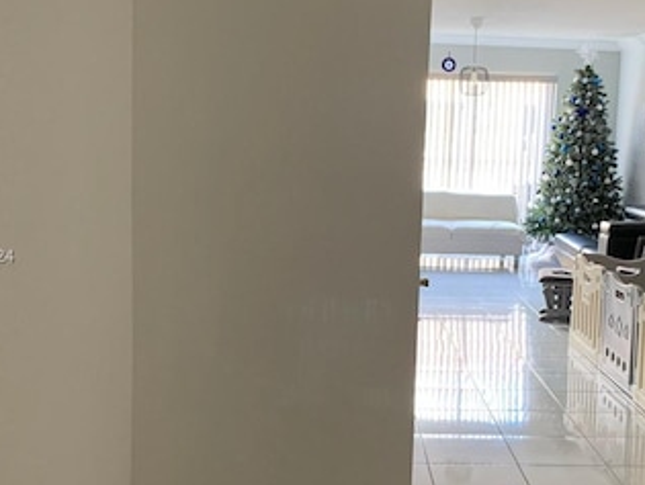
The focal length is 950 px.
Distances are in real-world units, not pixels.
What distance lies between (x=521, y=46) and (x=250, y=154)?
7369 millimetres

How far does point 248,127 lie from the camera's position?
3079mm

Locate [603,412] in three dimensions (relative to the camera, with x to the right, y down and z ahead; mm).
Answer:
(1448, 878, 4782)

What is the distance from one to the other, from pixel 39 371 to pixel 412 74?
60.8 inches

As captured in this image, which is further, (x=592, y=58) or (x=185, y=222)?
(x=592, y=58)

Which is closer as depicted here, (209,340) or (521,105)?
(209,340)

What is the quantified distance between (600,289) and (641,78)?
4265 mm

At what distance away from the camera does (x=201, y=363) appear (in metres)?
3.19

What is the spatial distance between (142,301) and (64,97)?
101cm

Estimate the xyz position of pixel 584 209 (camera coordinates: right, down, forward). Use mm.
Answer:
(2547, -319, 9040)

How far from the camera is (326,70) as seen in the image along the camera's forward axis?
10.0 feet

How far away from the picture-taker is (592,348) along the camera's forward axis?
5852 mm

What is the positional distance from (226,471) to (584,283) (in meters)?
3.51

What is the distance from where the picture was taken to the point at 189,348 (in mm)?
3184

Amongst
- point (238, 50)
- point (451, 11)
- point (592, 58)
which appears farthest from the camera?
point (592, 58)

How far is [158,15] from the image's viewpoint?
3.03 m

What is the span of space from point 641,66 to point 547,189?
1531mm

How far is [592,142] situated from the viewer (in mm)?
9113

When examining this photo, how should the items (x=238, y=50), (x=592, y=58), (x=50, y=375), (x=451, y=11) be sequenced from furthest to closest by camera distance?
1. (x=592, y=58)
2. (x=451, y=11)
3. (x=238, y=50)
4. (x=50, y=375)

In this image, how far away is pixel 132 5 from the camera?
3.01 meters

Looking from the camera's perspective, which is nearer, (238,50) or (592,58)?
(238,50)

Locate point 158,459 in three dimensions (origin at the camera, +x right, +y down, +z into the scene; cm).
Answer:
(-54, 73, 322)

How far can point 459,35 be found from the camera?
31.5 ft
